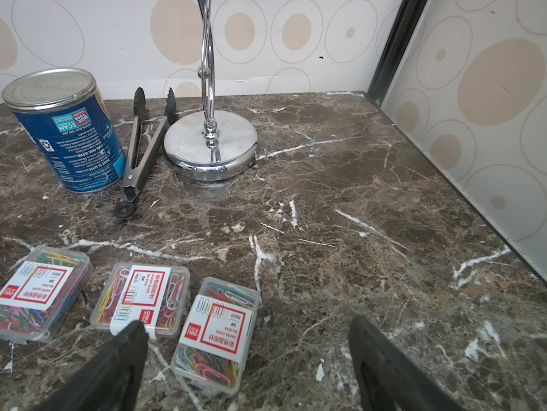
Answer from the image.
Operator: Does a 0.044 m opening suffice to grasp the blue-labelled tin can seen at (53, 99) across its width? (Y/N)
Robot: N
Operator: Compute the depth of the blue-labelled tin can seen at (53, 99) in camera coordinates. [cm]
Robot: Roughly 23.4 cm.
